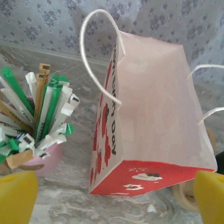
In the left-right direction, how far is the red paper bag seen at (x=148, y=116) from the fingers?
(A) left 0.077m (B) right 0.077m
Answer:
B
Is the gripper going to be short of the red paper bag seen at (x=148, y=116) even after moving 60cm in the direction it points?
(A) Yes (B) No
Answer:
B
